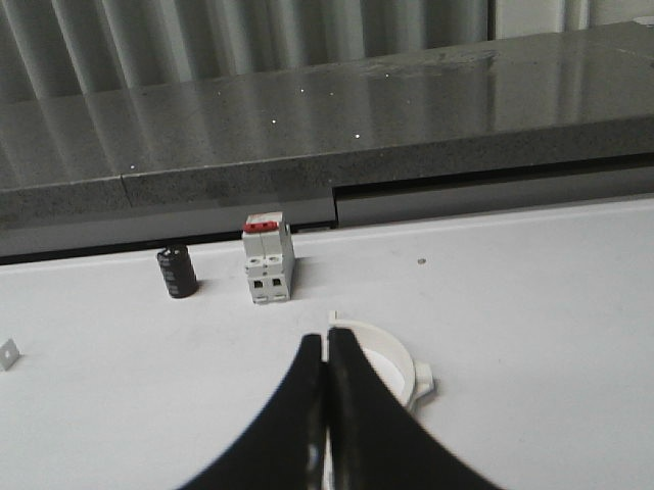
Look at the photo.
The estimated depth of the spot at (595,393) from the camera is 332 mm.
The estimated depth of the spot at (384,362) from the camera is 383 mm.
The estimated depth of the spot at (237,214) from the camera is 587 mm.
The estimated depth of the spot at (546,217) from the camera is 548 mm.
